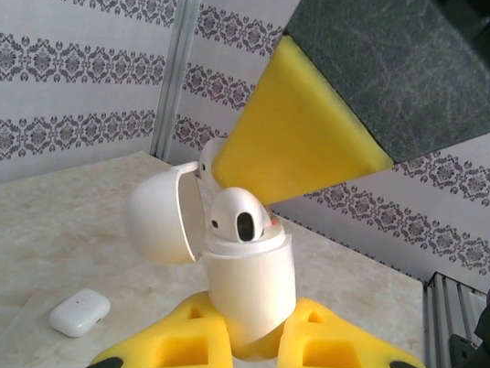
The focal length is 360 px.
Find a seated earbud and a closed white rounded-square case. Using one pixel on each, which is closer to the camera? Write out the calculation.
Seated earbud: at (241, 219), depth ≈ 7.8 cm
Closed white rounded-square case: at (80, 311), depth ≈ 38.5 cm
Compare the depths: 7.8 < 38.5
Answer: seated earbud
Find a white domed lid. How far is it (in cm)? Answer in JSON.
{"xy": [160, 217], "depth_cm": 7.4}
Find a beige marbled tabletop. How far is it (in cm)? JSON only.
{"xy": [40, 232], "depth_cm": 51.3}
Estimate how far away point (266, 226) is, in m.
0.081
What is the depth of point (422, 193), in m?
0.733
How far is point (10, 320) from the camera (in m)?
0.372
